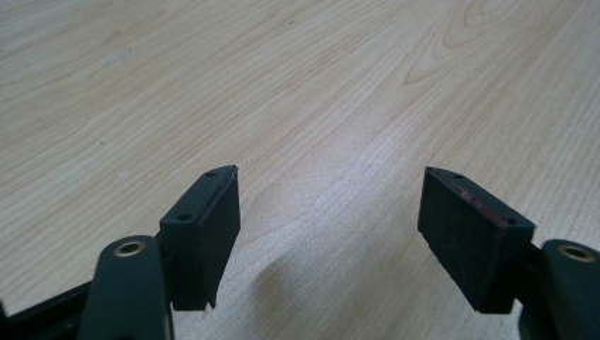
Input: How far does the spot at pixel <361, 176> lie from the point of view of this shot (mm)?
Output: About 140 mm
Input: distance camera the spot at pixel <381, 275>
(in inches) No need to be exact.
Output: About 4 in
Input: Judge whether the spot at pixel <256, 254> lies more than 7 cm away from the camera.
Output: Yes
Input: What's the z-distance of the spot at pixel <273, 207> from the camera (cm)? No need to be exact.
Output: About 14 cm
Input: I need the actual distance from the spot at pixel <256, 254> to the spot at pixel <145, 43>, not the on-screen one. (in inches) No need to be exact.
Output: About 8 in
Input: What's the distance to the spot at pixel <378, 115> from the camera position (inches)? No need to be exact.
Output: About 6 in
